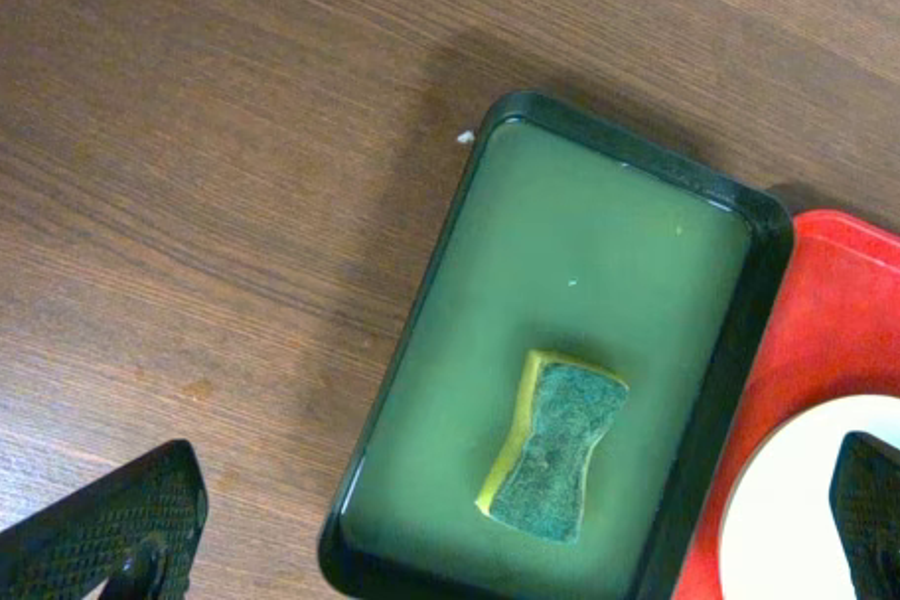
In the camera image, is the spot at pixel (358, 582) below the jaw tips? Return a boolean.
True
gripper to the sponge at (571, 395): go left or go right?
right
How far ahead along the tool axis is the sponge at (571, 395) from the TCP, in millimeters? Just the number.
203
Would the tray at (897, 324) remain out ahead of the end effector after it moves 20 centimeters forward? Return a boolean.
True
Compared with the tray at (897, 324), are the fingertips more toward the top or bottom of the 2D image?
Bottom
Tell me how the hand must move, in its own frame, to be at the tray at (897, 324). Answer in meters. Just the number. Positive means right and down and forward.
[0.242, 0.156, 0.279]
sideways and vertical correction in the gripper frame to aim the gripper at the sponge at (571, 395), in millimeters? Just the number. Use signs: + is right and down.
[26, 152]
